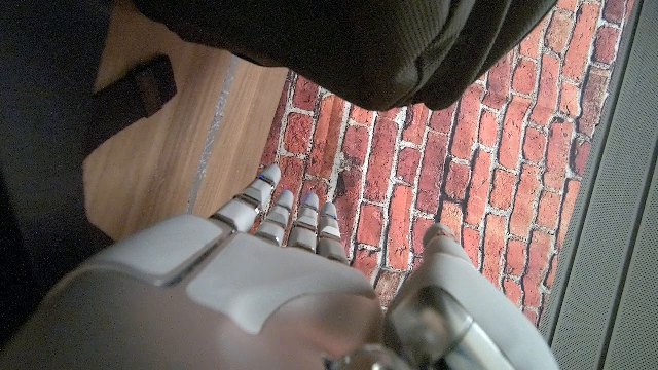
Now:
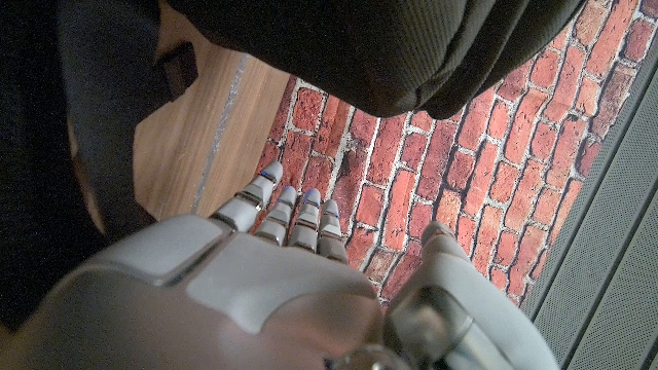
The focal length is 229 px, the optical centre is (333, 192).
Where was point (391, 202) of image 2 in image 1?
[391, 220]
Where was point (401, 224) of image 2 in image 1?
[404, 241]
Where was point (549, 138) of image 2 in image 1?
[540, 141]
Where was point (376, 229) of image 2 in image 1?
[379, 249]
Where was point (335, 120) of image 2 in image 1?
[327, 141]
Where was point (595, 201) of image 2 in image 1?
[593, 201]
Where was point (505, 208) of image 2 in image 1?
[508, 214]
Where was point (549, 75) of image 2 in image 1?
[529, 82]
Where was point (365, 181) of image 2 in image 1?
[362, 200]
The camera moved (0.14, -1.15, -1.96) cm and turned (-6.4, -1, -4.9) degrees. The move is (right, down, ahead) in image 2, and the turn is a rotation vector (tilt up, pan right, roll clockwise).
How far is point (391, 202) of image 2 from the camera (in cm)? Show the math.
Same point in image 1: (391, 220)
Lens distortion: small
Corrected for the turn = (391, 220) rotated by (6.4, 1, 4.9) degrees = (393, 199)
Disparity in y = 199 − 202 = -3 px, too small to triangulate
Estimated depth ≈ 56.0 cm
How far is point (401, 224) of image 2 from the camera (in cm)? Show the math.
Same point in image 1: (404, 241)
Lens distortion: small
Corrected for the turn = (404, 241) rotated by (6.4, 1, 4.9) degrees = (404, 221)
Disparity in x = 404 − 401 = 3 px, too small to triangulate
Estimated depth ≈ 56.3 cm
